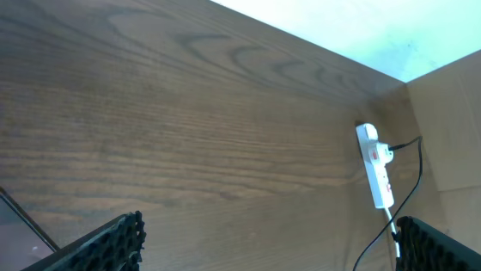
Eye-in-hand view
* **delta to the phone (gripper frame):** left 22.2 centimetres / down 12.7 centimetres / forward 10.7 centimetres
